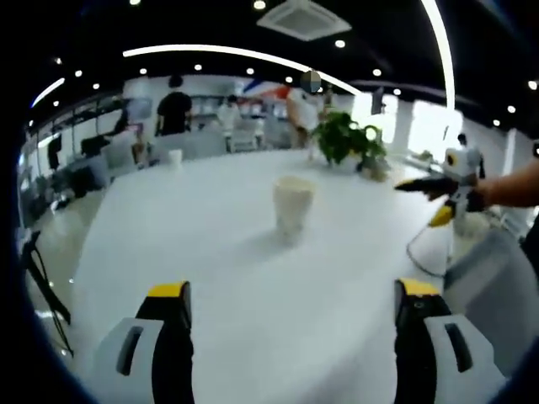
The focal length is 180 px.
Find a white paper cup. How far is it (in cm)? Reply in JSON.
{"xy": [292, 191], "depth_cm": 29.8}
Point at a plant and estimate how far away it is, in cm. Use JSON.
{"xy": [341, 138], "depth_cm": 76.4}
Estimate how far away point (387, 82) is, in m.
3.31
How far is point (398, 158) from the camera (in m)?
4.24
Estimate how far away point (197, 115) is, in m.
4.21
